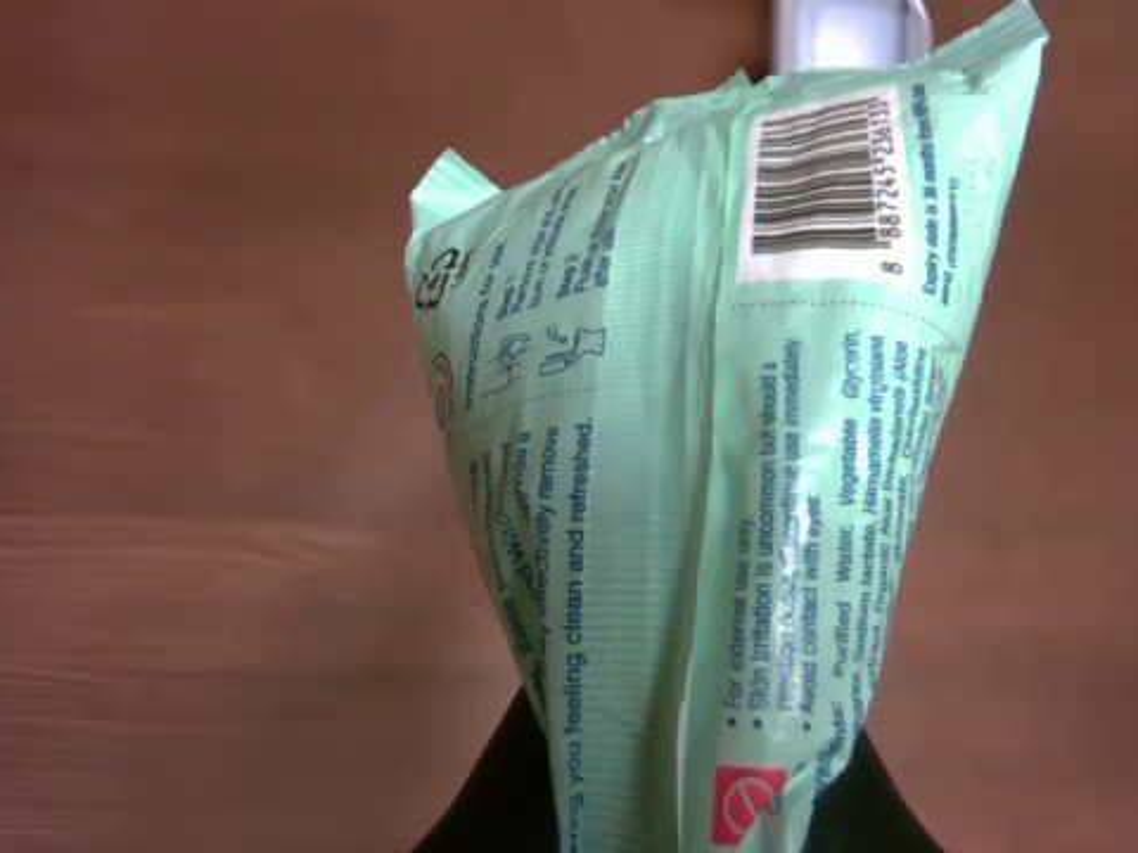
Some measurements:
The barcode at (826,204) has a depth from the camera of 3.0 inches.
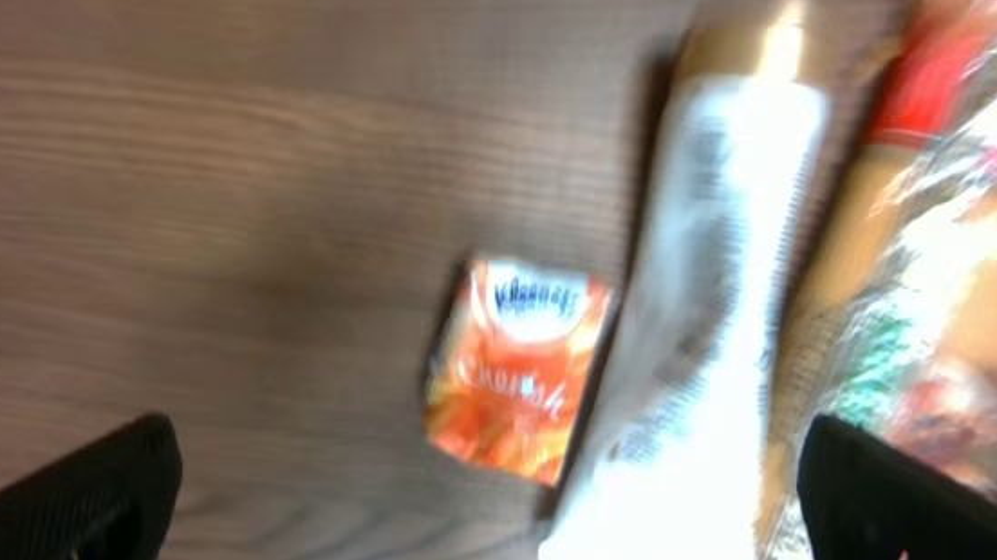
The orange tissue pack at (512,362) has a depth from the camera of 7.9 inches.
